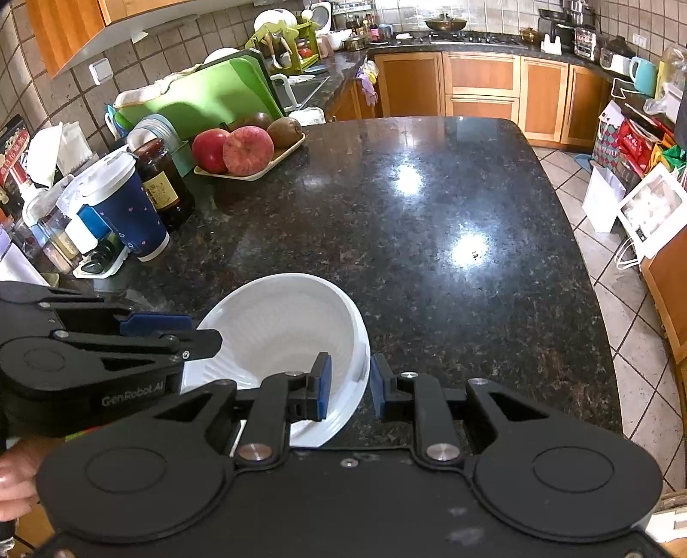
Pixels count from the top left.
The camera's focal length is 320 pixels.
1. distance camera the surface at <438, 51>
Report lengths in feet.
around 6.1 ft
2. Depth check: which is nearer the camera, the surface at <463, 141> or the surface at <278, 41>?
the surface at <463, 141>
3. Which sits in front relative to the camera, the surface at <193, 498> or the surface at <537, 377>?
the surface at <193, 498>
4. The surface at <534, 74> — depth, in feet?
around 5.8 ft
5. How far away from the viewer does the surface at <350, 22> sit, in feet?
around 6.7 ft
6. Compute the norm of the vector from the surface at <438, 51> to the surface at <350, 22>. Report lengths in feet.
around 2.7 ft
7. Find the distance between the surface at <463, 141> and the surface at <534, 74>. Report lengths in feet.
around 7.4 ft
